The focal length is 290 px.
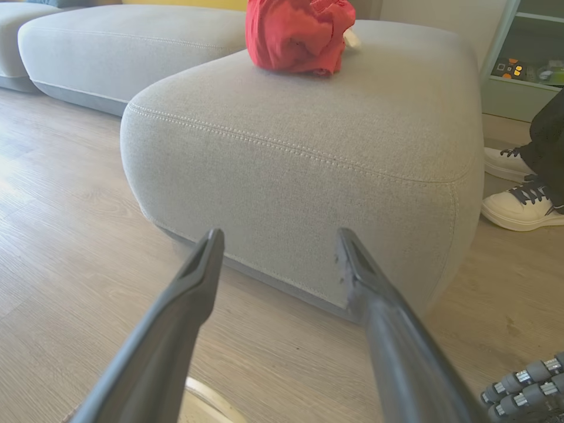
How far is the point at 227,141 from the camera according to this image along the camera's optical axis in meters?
0.39

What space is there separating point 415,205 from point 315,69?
0.27m

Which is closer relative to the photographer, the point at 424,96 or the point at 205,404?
the point at 205,404

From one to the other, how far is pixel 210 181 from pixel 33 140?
1.04m

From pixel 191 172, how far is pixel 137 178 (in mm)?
146

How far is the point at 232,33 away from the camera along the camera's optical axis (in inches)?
31.85

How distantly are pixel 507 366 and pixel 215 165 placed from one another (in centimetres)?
59.4

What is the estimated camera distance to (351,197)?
334mm

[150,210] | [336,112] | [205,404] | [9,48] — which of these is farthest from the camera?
[9,48]

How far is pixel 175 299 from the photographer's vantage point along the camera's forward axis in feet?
0.24

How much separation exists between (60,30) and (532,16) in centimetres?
183.0

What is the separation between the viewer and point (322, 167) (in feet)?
1.12

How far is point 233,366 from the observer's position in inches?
19.11

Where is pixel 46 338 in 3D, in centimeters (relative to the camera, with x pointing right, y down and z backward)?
(-42.1, 22.6, -51.1)

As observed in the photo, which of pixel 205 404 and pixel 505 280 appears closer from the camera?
pixel 205 404

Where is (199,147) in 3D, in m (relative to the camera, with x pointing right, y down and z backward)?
(-0.118, -0.092, -0.409)

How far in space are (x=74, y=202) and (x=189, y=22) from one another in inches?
25.48

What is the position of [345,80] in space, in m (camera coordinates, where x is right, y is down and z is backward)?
(0.099, -0.206, -0.443)

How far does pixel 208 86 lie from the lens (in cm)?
44.5

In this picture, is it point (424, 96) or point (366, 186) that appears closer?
point (366, 186)

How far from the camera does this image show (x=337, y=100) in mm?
393

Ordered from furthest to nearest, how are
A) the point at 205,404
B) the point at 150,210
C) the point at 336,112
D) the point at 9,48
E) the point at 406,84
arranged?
the point at 9,48 > the point at 150,210 > the point at 406,84 > the point at 336,112 > the point at 205,404

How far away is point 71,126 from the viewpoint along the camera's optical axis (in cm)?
112.0
